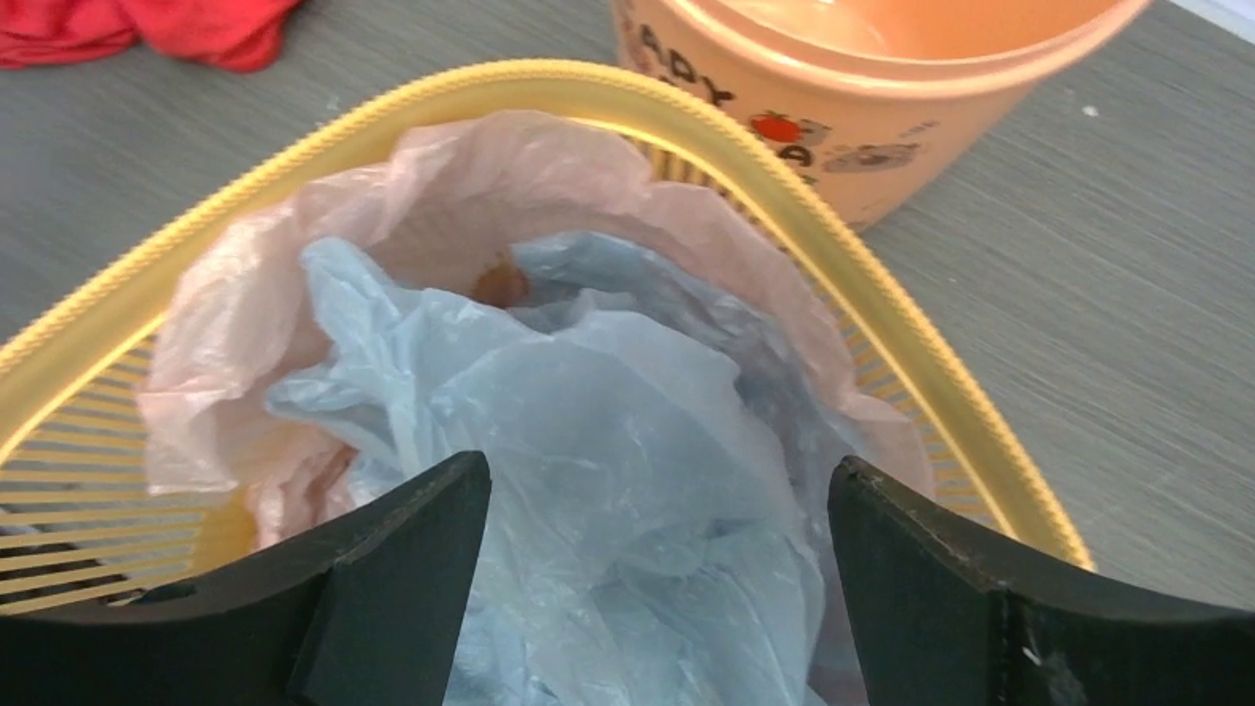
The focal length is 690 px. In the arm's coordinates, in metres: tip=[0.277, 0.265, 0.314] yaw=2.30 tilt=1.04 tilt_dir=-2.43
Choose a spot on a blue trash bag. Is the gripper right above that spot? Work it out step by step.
Blue trash bag: at (625, 390)
Going straight down, the gripper lands at: (651, 473)
Offset right in the picture ≈ -0.006 m
Offset up in the picture ≈ 0.022 m
Picture right, in the arm's axes = (cos(yaw), sin(yaw)) = (cos(2.30), sin(2.30)) = (-0.666, 0.746)
Picture up, in the arm's axes = (-sin(yaw), cos(yaw)) = (-0.746, -0.666)
Move = offset right × picture right + offset up × picture up = -0.006 × (-0.666, 0.746) + 0.022 × (-0.746, -0.666) = (-0.012, -0.019) m
New position = tip + move = (0.277, 0.265) + (-0.012, -0.019) = (0.265, 0.246) m
Length of the move = √((-0.012)² + (-0.019)²) = 0.022 m
Lined up (within 0.02 m)? 0.022 ≥ 0.02, so no
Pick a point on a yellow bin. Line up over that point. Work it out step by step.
Yellow bin: at (62, 543)
Going straight down, the gripper lands at: (651, 473)
Offset right in the picture ≈ -0.169 m
Offset up in the picture ≈ -0.018 m
Picture right, in the arm's axes = (cos(yaw), sin(yaw)) = (cos(2.30), sin(2.30)) = (-0.666, 0.746)
Picture up, in the arm's axes = (-sin(yaw), cos(yaw)) = (-0.746, -0.666)
Move = offset right × picture right + offset up × picture up = -0.169 × (-0.666, 0.746) + (-0.018) × (-0.746, -0.666) = (0.126, -0.114) m
New position = tip + move = (0.277, 0.265) + (0.126, -0.114) = (0.403, 0.151) m
Length of the move = √(0.126² + (-0.114)²) = 0.170 m
Lined up to begin with (within 0.02 m)? 0.170 ≥ 0.02, so no
